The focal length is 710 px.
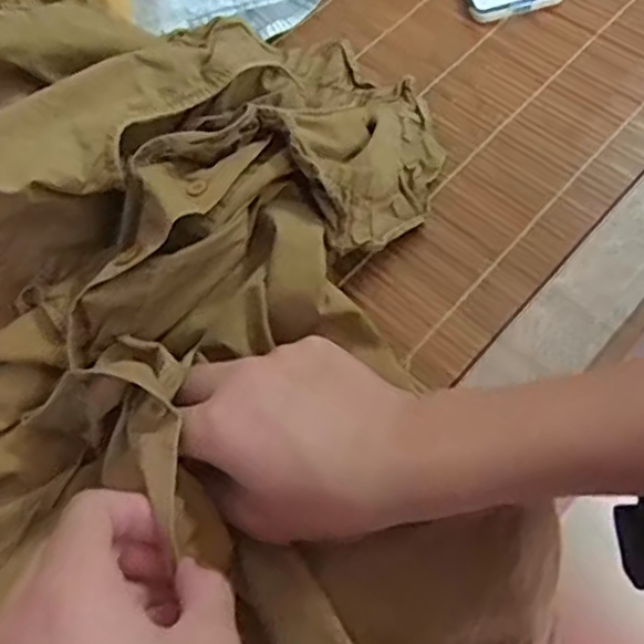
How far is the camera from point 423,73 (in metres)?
0.501

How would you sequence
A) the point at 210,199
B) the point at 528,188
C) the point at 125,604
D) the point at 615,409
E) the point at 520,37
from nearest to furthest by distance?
the point at 125,604, the point at 615,409, the point at 210,199, the point at 528,188, the point at 520,37

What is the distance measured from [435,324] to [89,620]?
239mm

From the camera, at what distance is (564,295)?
41.8 centimetres

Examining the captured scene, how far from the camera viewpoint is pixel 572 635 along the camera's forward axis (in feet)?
2.560

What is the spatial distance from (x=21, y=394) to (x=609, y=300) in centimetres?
33.3

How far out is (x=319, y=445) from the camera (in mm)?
323

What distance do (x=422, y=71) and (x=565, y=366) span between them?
0.241 m

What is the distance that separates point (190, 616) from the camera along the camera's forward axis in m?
0.281

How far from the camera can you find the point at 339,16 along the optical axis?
1.780ft

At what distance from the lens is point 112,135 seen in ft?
1.228

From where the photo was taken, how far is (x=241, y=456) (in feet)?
1.086

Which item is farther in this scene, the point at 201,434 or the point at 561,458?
the point at 201,434

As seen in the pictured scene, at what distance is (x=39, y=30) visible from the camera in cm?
42.6

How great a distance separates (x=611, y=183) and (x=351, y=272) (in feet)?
0.581

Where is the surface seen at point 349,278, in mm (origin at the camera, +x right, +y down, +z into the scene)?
(17, -29, 443)

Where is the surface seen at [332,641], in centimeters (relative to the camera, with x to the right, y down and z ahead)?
(0.6, 13.6, 33.6)

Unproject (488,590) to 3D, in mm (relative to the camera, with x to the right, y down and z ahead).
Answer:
(82, 127, 366)

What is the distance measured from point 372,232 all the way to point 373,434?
0.140 meters

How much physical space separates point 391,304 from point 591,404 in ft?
0.497

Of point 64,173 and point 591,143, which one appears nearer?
point 64,173

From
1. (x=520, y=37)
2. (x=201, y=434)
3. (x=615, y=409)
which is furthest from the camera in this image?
(x=520, y=37)

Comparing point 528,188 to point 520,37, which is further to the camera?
point 520,37
